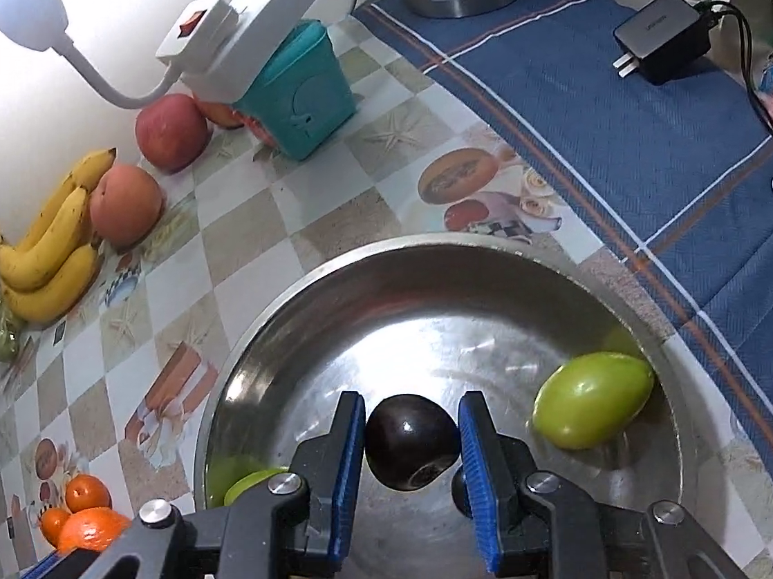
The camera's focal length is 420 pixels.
Prompt: If you guide a person sharing the camera's view toward the black charger near (659, 34) by clock directions, with 12 straight ahead, is it closer to 3 o'clock or 9 o'clock?
Response: 3 o'clock

Prompt: With focus locked on the dark plum near (410, 441), does the black charger near (659, 34) sit behind the focus or in front of the focus?
Response: behind the focus

Prompt: Cutting a strip off one side of this photo to lose the green fruit near (592, 399) but keep the dark plum near (410, 441), which side should I cut, right or left?
Response: right

Prompt: If the only one of the green fruit near (592, 399) and the black charger near (659, 34) left unmoved is the one nearest the lens, is the black charger near (659, 34) left unmoved?
Response: no

Prompt: Explaining to a person looking back at the camera: is the dark plum near (410, 441) on their right or left relative to the black charger near (659, 34)?
Response: right

